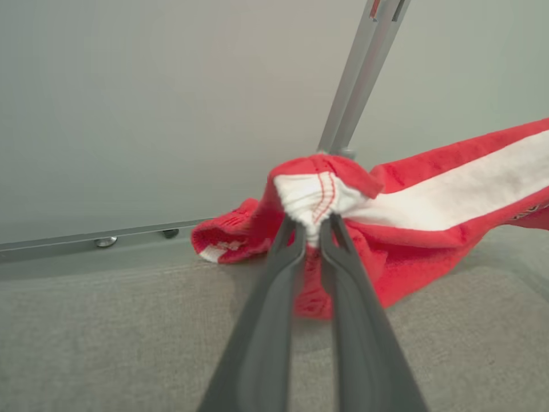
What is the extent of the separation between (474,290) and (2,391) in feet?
0.83

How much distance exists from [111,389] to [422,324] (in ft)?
0.52

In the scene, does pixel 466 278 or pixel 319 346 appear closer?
pixel 319 346

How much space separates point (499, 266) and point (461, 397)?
0.12m

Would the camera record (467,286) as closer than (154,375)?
No

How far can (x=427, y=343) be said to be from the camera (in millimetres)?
146

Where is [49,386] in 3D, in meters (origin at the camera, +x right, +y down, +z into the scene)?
(-0.092, 0.074, 0.119)

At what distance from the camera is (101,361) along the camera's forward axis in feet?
0.42

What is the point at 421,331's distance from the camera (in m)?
0.15

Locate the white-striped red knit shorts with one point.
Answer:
(424, 229)

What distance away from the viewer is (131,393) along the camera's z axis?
12.2 cm

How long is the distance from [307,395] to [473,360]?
0.09 meters

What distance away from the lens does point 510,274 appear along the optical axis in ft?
0.65

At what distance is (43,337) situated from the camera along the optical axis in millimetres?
136

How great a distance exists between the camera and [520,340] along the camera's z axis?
0.512 feet

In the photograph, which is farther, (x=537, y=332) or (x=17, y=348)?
(x=537, y=332)

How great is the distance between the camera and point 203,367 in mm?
135

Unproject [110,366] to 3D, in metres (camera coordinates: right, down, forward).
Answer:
(-0.072, 0.070, 0.128)
